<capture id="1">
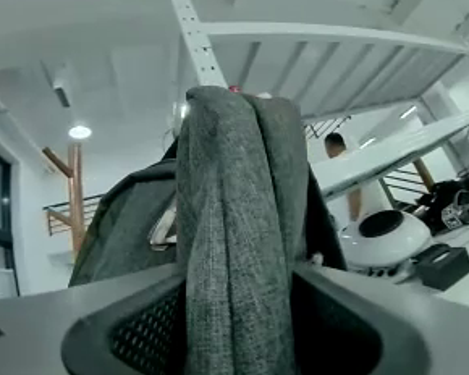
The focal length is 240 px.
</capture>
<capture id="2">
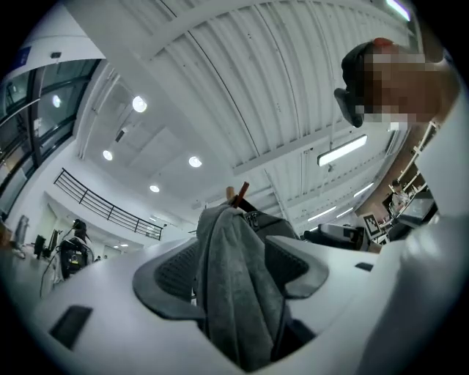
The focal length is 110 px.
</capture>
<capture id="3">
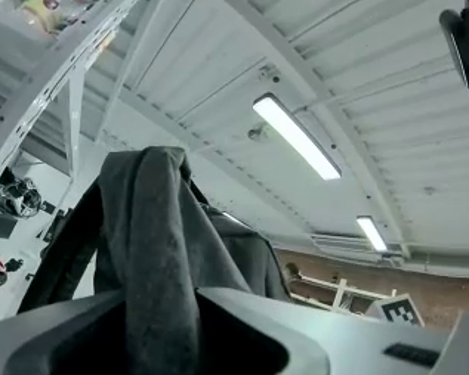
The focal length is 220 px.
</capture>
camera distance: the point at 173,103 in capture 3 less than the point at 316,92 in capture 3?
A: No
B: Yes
A
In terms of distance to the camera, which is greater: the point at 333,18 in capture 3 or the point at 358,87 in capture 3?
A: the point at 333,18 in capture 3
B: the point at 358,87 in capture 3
B
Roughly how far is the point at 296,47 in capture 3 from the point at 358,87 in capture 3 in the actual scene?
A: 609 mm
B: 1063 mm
A
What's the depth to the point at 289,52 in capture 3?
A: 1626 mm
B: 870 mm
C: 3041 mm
A
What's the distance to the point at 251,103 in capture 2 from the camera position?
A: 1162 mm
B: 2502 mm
A
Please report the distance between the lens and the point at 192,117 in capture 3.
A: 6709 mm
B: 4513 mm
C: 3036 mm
C
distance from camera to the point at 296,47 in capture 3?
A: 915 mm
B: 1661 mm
B
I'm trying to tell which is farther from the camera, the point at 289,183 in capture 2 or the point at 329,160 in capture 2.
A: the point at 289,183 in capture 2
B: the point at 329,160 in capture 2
A
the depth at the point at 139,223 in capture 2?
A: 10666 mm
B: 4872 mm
B
